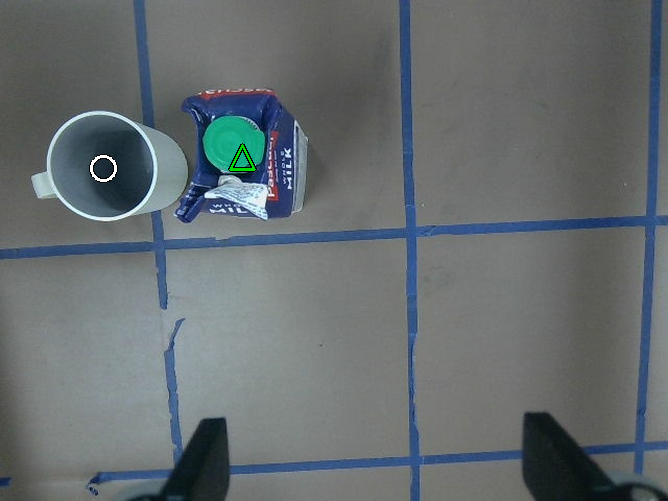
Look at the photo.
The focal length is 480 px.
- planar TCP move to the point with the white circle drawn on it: Left 228 millimetres, up 107 millimetres
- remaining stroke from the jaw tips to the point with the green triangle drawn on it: 121 millimetres
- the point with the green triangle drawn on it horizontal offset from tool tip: Left 65 millimetres
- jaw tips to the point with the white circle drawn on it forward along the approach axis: 297 millimetres
